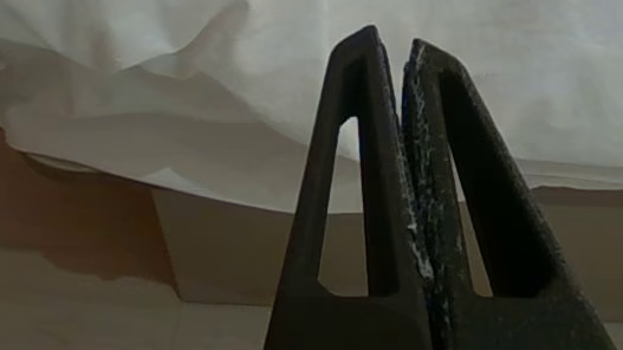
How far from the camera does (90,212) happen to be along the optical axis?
3.040 feet

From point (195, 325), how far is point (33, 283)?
0.19 meters

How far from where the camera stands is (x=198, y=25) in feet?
1.20

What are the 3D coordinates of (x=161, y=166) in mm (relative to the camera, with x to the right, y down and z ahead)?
(-104, -7, 543)

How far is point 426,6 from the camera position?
385 mm

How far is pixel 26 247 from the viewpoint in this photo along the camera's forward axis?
0.90 meters

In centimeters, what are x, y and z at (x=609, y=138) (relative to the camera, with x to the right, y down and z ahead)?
(16.1, -2.0, 40.4)

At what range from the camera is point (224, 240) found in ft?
2.44

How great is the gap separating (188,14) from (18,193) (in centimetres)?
66.4

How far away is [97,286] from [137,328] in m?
0.07

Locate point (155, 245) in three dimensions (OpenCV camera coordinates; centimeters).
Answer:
(-17.7, 7.8, 89.2)

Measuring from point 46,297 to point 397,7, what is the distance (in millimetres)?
617

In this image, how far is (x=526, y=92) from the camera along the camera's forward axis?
0.39 metres

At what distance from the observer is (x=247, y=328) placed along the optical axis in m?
0.82

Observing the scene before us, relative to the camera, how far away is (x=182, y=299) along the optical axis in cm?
84.6

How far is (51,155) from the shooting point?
56.4 centimetres
